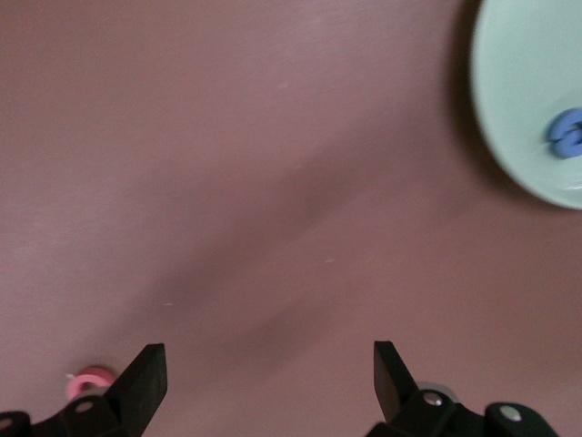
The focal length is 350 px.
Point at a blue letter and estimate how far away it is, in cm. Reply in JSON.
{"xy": [566, 133], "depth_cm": 23.5}
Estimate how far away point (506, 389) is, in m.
0.30
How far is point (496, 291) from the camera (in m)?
0.27
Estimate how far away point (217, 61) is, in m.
0.22
